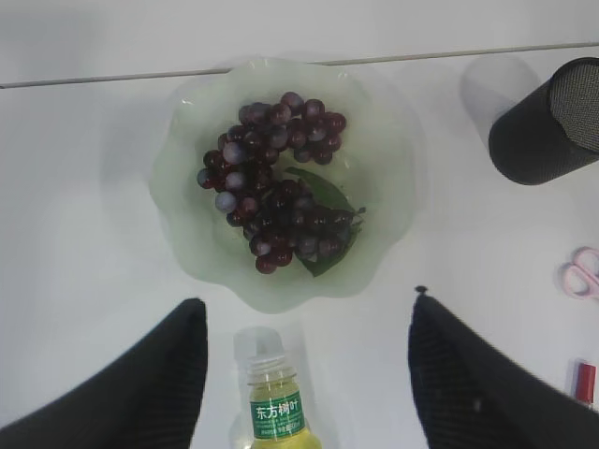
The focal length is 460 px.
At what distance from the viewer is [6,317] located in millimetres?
398

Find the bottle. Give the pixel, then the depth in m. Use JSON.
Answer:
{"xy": [270, 397], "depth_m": 0.354}

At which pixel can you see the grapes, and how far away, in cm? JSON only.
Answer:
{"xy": [276, 201], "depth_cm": 37.8}

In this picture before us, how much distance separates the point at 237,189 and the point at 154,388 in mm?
297

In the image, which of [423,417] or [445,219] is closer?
[423,417]

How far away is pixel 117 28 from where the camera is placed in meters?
0.452

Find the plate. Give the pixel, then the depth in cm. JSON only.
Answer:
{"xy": [186, 243], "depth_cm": 37.6}

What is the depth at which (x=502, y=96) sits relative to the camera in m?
0.470

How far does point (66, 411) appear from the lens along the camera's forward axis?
0.071m

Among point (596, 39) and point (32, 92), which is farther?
point (596, 39)

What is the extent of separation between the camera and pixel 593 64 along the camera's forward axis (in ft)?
1.231

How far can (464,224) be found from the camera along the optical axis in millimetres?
443

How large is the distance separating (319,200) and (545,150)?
19.2 cm

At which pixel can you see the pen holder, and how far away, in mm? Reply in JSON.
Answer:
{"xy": [547, 126], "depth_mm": 367}

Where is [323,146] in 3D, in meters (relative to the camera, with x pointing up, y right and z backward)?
(0.055, 0.021, -0.404)

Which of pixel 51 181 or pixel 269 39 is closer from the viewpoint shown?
pixel 51 181

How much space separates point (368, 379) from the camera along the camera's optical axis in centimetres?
41.0

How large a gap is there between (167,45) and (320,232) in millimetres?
248

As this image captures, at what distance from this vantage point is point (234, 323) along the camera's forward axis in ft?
1.348

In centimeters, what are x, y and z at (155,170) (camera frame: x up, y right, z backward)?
(3.2, -11.9, -38.4)

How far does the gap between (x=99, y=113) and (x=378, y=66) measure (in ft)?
0.901
